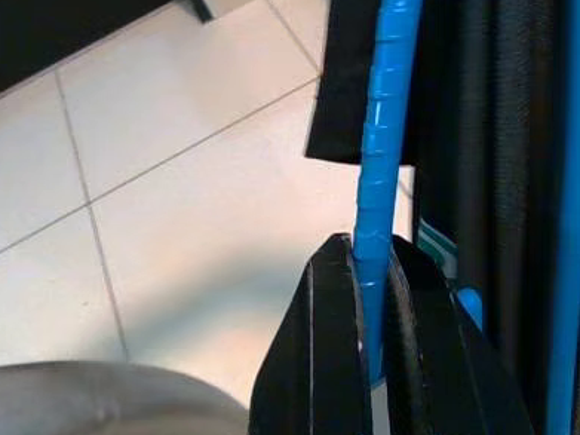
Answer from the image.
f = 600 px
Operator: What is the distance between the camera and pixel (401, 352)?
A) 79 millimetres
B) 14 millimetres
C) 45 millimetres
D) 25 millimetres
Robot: A
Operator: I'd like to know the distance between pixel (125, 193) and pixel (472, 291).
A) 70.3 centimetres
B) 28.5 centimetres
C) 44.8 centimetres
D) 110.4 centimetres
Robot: D
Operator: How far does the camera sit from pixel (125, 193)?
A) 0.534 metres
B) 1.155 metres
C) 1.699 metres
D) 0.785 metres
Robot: B
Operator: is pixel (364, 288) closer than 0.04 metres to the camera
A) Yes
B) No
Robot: B
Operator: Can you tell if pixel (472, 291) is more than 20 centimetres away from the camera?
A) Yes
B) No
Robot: B
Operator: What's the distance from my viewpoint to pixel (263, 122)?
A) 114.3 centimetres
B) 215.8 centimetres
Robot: A
